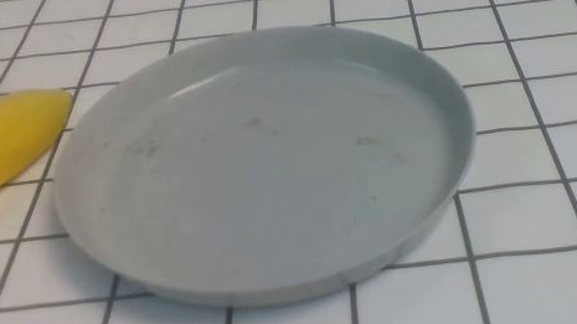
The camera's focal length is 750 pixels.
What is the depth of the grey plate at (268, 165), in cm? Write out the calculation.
Actual span ≈ 18.9 cm
Opposite edges: (54, 196), (472, 139)
Span in pixels = √((472 − 54)² + (196 − 139)²) = 422 px
Depth = focal length × actual span / span in pixels = 750 × 18.9 / 422 = 33.6 cm
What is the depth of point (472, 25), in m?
0.439
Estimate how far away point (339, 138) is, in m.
0.367
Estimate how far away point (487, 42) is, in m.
0.425
